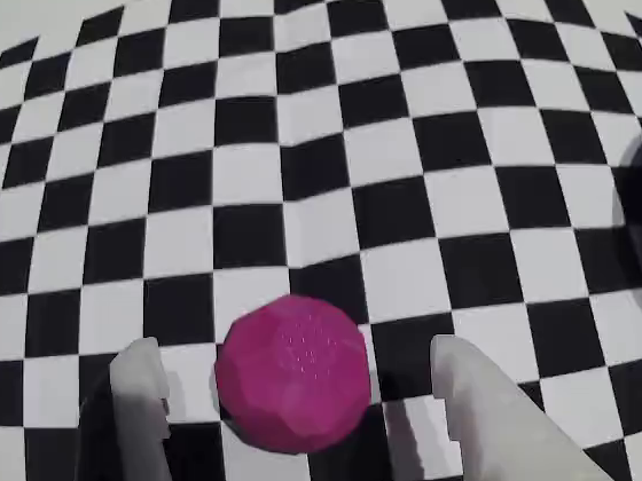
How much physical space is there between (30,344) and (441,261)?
11.9 centimetres

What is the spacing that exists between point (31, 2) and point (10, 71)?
0.046 metres

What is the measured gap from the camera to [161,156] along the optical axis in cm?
18.7

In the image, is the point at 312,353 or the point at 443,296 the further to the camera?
the point at 443,296

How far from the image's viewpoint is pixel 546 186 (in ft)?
0.557

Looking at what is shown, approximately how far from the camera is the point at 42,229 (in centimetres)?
17.9

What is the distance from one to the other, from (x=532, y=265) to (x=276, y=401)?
80mm

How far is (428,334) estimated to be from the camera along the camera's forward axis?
0.151 m

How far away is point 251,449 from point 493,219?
0.087m

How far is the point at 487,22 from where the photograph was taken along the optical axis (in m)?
0.199

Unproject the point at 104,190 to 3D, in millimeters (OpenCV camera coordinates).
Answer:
(-67, -15, 183)

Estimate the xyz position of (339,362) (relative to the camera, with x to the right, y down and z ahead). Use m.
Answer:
(0.004, 0.024, 0.125)

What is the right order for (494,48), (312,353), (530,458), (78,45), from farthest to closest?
1. (78,45)
2. (494,48)
3. (312,353)
4. (530,458)

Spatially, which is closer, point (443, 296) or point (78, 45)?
point (443, 296)

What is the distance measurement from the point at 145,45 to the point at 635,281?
184 mm

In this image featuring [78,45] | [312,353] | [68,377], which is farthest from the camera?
[78,45]

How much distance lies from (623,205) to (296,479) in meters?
0.121

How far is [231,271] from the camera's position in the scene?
16.6 cm

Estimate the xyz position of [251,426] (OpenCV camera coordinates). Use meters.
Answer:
(-0.015, 0.038, 0.124)

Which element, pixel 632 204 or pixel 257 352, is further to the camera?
pixel 632 204

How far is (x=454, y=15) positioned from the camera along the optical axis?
0.201 metres

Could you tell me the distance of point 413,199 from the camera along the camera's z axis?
16.9 cm

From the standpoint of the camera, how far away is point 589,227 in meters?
0.166
